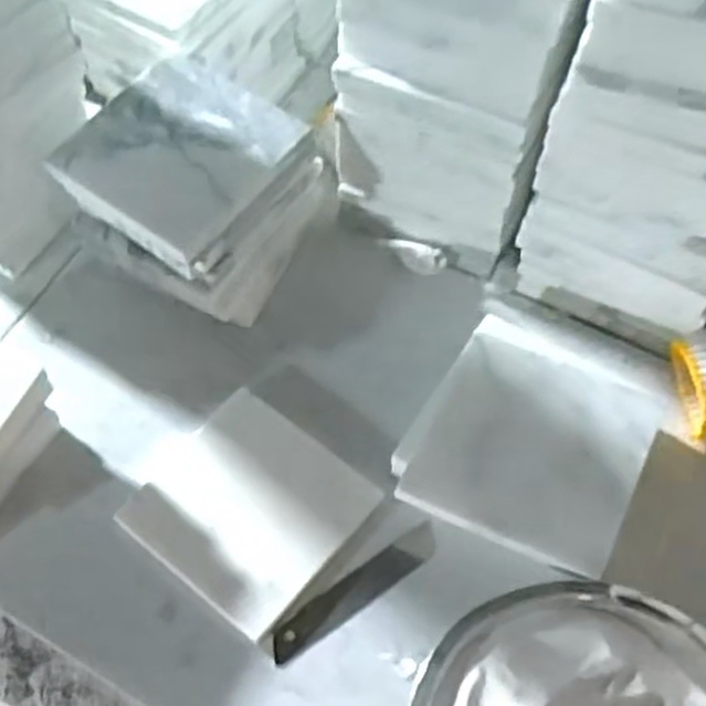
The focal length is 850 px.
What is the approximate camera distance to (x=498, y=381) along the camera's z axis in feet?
1.422

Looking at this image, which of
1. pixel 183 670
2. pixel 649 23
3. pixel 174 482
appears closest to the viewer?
pixel 649 23

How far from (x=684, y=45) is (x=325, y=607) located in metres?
0.284

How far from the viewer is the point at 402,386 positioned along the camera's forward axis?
474mm

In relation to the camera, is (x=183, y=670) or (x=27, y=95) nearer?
(x=183, y=670)

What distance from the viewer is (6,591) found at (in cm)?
41.9

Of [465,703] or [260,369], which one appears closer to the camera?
[465,703]

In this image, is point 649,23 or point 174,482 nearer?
point 649,23

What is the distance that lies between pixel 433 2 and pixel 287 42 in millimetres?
215

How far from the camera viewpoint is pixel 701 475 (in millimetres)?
458

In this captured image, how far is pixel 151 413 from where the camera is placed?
46.3 centimetres

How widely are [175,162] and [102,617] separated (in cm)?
23.4

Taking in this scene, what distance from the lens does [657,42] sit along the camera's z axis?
0.343 m

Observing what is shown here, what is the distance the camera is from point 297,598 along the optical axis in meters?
0.415

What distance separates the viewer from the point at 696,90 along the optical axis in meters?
0.354

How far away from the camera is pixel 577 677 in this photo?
365mm

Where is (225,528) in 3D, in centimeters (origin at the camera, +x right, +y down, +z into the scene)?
(-6.6, 9.1, 42.7)

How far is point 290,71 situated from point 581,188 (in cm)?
25.6

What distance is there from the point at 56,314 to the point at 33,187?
0.237 ft

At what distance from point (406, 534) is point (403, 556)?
0.011 meters

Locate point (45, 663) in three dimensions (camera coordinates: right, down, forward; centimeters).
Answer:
(-15.6, 15.8, 40.4)

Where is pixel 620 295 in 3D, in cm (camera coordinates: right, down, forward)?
(13.8, -2.8, 46.8)

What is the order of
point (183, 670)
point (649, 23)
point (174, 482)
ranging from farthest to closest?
point (174, 482) → point (183, 670) → point (649, 23)
